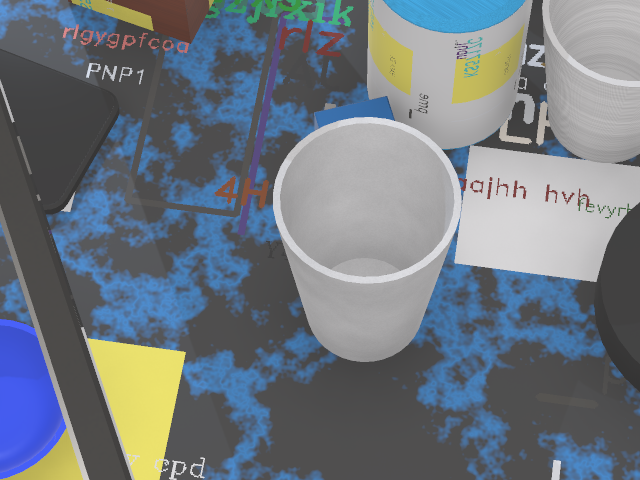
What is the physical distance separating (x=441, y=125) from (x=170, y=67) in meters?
0.145

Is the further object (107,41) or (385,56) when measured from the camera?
(107,41)

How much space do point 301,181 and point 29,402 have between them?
164 mm

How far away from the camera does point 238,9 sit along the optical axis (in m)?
0.879

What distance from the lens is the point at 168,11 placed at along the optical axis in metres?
0.850

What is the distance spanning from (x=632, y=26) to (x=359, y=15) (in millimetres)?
139

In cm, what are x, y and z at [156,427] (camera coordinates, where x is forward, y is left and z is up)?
(77.7, 7.4, -8.4)

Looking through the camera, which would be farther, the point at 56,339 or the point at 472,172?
the point at 472,172

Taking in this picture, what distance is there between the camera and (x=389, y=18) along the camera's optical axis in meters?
0.759

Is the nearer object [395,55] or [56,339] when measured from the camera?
[56,339]

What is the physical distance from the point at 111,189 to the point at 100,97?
48 mm

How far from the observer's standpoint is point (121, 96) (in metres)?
0.857

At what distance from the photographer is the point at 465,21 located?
74.3 cm

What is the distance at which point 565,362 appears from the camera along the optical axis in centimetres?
78.9

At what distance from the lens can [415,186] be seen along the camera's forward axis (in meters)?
0.746

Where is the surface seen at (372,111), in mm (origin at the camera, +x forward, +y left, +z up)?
(809, -25, 60)

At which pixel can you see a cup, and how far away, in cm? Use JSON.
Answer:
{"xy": [366, 228], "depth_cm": 78.9}

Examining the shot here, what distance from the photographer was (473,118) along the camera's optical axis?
2.668ft
